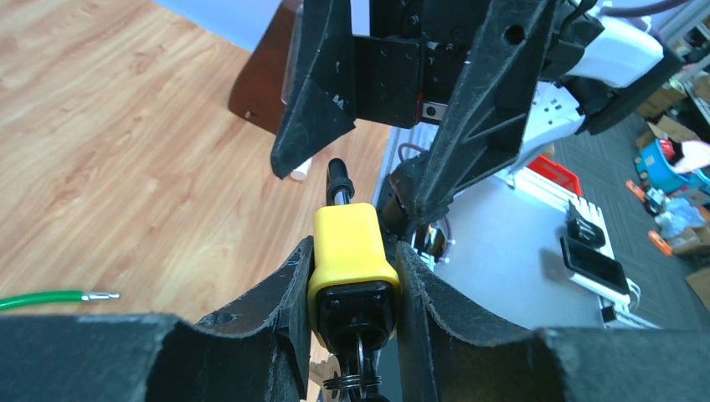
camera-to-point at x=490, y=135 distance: 17.4 centimeters
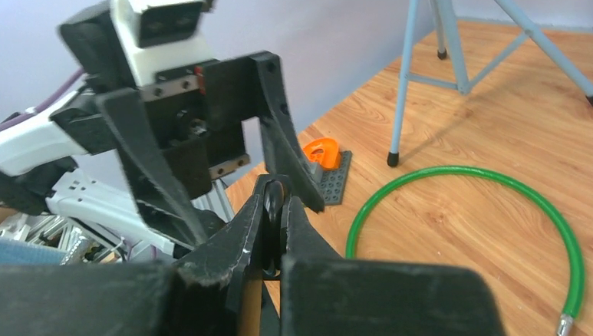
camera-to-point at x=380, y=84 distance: 78.6 centimeters
